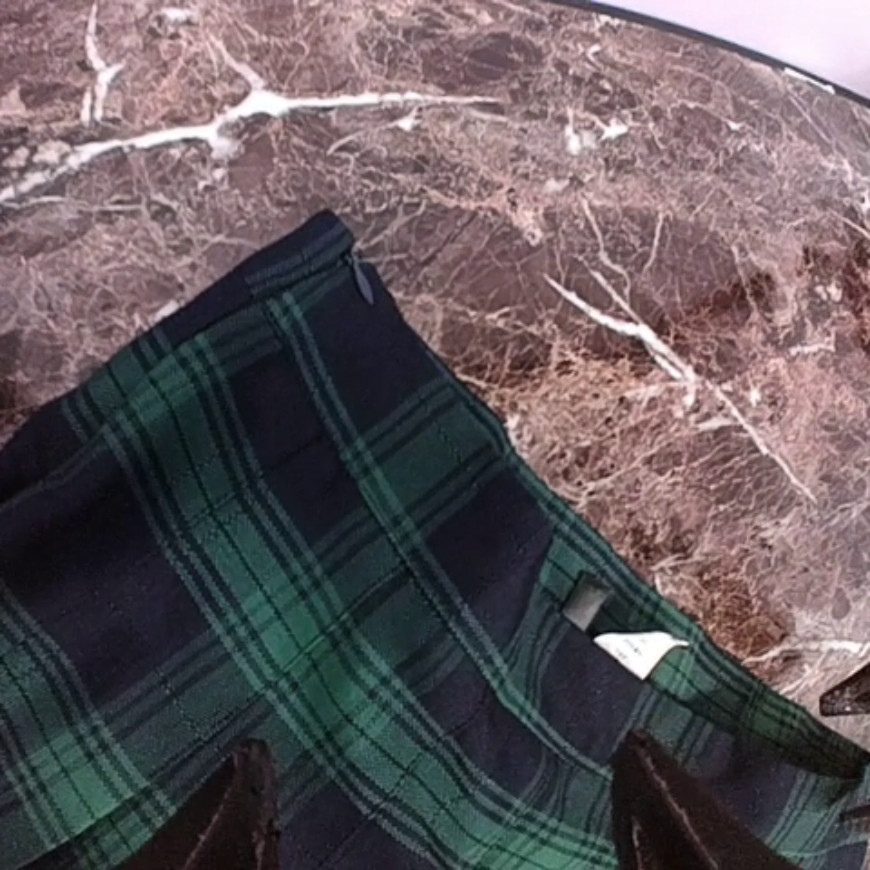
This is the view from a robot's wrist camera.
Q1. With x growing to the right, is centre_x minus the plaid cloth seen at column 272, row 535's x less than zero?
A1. no

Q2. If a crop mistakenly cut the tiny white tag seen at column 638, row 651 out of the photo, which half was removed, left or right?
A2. right

